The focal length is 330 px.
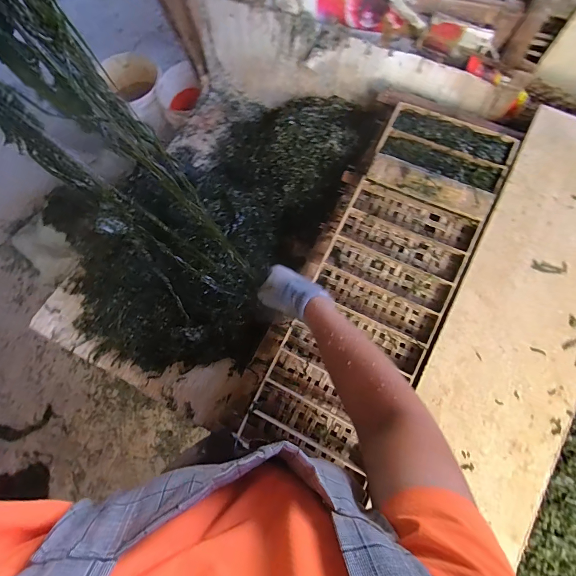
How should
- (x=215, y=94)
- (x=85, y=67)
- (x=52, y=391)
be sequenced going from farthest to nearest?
(x=52, y=391)
(x=215, y=94)
(x=85, y=67)

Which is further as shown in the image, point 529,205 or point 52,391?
point 52,391

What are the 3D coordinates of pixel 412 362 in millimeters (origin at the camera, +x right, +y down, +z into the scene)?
(219, 131, 583)

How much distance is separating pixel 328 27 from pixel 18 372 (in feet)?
5.518

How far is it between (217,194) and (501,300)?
1.849 feet

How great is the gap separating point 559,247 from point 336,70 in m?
0.591

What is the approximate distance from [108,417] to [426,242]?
1.339 meters

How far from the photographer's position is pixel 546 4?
59.4 cm

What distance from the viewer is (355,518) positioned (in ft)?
0.701

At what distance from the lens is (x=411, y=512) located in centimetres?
22.3

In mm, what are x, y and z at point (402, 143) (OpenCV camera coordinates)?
(223, -281, 646)

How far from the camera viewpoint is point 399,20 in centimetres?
69.8

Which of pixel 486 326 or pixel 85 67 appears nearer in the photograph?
pixel 85 67

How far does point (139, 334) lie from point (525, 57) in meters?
0.981

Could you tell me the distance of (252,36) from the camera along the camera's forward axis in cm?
80.4

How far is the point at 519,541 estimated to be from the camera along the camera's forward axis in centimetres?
51.8

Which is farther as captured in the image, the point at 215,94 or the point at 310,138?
the point at 215,94

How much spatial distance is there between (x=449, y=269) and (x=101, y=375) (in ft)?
4.543

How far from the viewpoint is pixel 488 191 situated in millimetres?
593

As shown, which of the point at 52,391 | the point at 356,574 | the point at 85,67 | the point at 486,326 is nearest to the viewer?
the point at 356,574

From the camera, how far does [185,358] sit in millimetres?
670

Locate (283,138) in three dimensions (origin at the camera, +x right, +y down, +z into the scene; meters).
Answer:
(-0.010, -0.350, 0.777)

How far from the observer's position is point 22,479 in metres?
1.219
